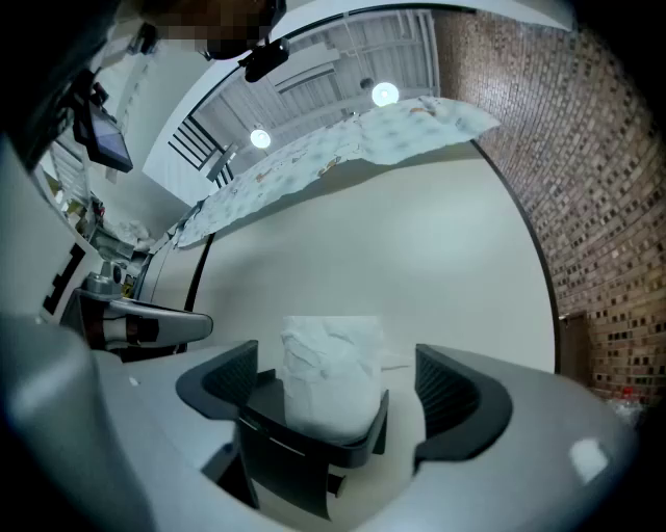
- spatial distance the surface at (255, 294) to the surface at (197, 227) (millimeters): 666
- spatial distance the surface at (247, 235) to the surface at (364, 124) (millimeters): 480
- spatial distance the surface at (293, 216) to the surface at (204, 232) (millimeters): 495
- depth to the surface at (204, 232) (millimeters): 541
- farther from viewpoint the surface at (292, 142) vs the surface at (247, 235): surface at (292, 142)
